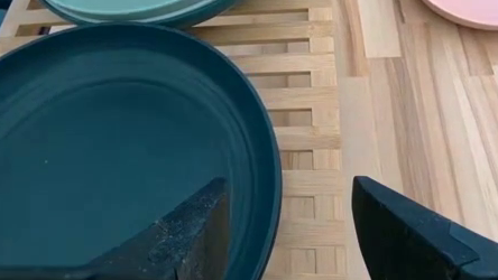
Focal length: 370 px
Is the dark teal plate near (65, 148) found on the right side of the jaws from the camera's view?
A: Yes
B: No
B

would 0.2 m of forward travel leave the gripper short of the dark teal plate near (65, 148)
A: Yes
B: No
B

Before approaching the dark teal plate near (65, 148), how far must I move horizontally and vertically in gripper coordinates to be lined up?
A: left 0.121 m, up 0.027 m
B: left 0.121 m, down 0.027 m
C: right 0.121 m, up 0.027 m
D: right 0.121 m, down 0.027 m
B

